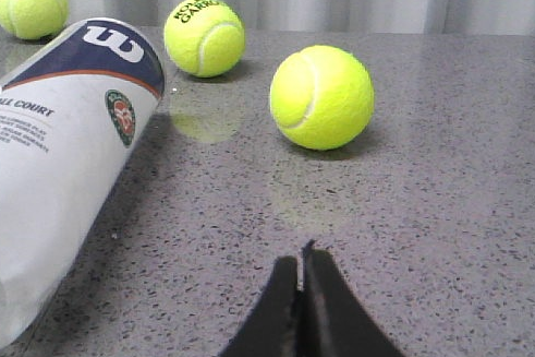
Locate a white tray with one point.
white tray not visible
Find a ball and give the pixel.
(321, 96)
